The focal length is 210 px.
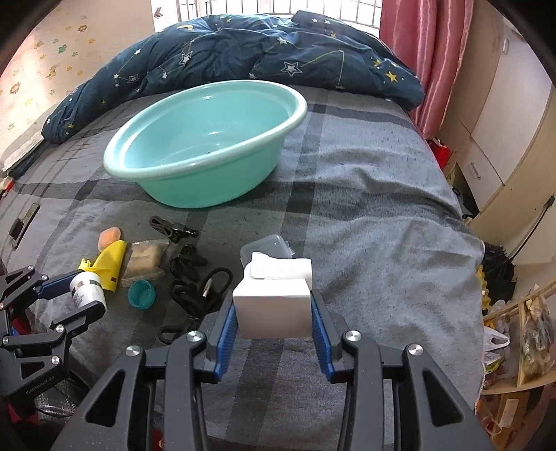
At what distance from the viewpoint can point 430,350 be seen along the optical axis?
13.2 centimetres

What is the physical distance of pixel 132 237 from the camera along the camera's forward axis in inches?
9.06

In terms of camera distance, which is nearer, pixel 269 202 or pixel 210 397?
pixel 210 397

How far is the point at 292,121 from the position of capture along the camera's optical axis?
18.4 cm

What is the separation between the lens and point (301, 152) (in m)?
0.303

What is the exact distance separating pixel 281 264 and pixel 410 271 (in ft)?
0.463

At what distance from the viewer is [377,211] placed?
230 millimetres

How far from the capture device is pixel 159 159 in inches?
11.86

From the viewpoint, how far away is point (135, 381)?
4.8cm

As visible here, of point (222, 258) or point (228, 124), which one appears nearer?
point (222, 258)

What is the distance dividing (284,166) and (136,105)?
2.283 ft

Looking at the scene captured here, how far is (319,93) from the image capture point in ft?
1.498

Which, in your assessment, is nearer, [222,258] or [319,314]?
[319,314]

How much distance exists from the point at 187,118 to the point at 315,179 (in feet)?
0.827

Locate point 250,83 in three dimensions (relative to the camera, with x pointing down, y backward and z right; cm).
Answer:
(-26.3, -28.4, -4.0)

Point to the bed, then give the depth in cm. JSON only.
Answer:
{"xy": [365, 208], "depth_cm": 24.5}

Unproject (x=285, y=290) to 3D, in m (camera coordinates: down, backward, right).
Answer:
(0.025, -0.108, 0.006)

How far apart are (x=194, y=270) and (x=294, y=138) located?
26.2 centimetres

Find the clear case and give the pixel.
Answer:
(266,246)
